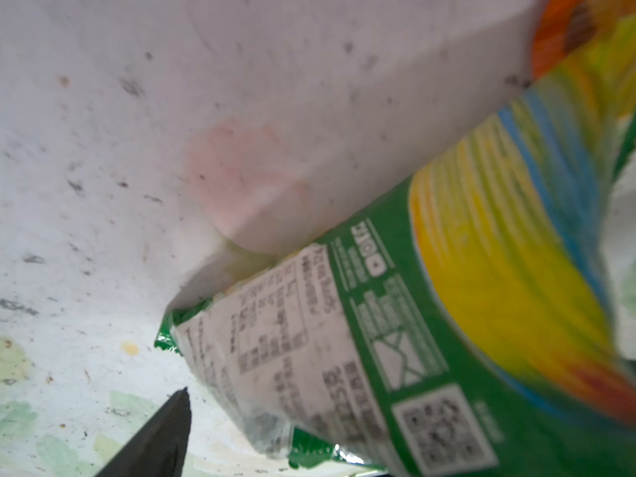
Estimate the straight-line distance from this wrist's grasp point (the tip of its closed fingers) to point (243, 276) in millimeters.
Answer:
45

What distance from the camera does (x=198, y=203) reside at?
8.2 centimetres

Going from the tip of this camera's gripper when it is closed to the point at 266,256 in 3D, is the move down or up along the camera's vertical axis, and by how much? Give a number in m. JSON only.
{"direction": "up", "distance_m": 0.049}

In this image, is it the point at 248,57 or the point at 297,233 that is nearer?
the point at 248,57

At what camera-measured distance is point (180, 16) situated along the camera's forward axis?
0.061 m

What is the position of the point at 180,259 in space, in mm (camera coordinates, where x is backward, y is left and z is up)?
(-90, 50, -7)

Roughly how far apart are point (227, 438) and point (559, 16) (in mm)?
209

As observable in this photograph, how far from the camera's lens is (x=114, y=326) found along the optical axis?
100 millimetres

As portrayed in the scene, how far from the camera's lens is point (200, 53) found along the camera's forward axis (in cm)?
6.5

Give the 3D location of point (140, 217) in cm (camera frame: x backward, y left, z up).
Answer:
(-8.1, 5.8, 0.6)

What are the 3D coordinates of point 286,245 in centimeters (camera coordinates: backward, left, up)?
(-9.4, 1.2, -0.3)

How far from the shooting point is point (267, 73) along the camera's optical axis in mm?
69

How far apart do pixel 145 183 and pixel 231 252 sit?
33 millimetres

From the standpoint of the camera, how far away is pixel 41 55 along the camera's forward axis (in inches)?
2.35

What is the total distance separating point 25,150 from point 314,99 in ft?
0.269

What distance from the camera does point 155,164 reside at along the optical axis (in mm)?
75

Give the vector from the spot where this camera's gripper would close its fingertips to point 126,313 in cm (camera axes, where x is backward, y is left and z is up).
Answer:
(-0.7, 6.5, 2.7)

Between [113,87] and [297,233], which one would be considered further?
[297,233]

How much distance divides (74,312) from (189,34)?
4.08 inches

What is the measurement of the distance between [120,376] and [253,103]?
130 millimetres

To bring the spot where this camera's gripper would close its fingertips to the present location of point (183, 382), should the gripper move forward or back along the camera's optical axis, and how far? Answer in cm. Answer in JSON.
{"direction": "forward", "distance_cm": 3.1}

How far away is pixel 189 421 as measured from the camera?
8.7 centimetres

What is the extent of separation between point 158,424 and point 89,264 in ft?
0.189

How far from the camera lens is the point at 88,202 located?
0.077 metres
